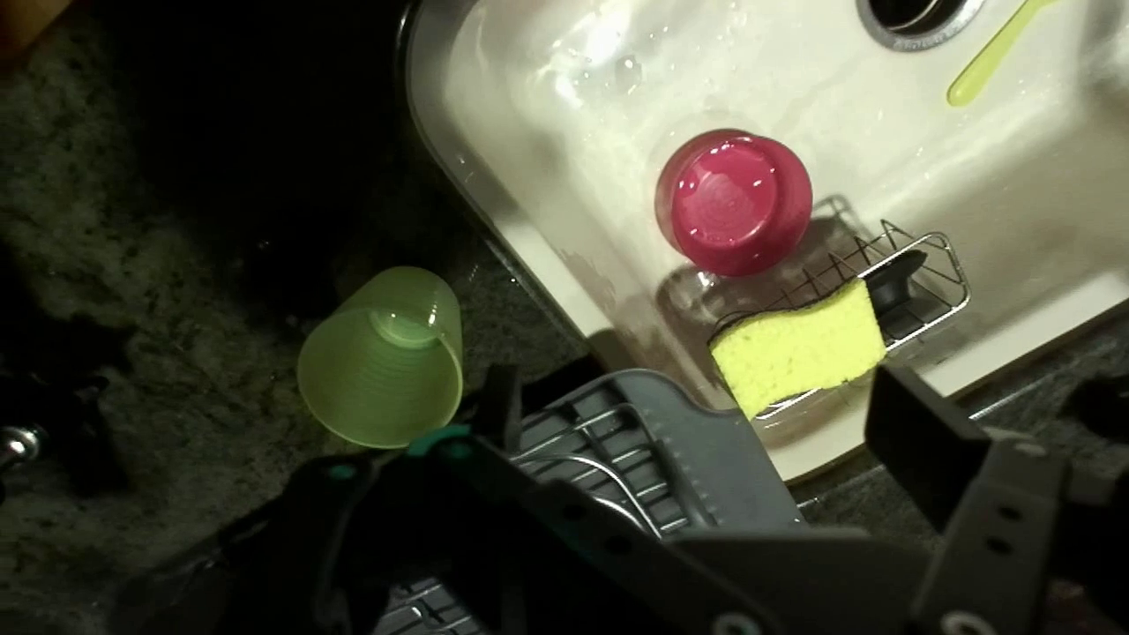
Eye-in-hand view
In relation to the yellow sponge, is the yellow cup right or left in the image?
Answer:
left
If the robot picked up the pink bowl at pixel (x=733, y=204), which horizontal direction would it need to carry it to reach the yellow cup?
Answer:
left
Is the pink bowl at pixel (x=733, y=204) skinnier than 0.1 meters? Return a boolean.
Answer:
false
Is the yellow sponge supposed to come closer to the camera or go farther from the camera to get to the yellow cup?
Answer:
closer
To end up at the yellow cup, does the pink bowl at pixel (x=733, y=204) have to move farther from the camera or closer to it?
Answer:
closer
Direction in the image for moving the yellow sponge to the pink bowl at pixel (x=733, y=204)? Answer up or down.
Answer:
up
